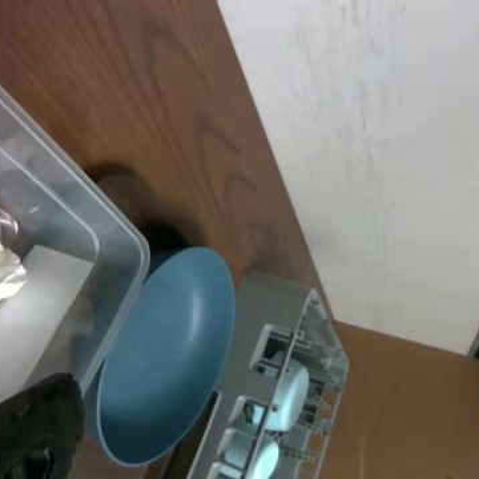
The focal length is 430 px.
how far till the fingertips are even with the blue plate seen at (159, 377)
Something like 10.7 inches.
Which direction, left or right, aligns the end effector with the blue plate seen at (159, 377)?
Looks like left.
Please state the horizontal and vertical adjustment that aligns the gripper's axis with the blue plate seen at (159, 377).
The gripper should go 5.1 inches left and 10.1 inches down.
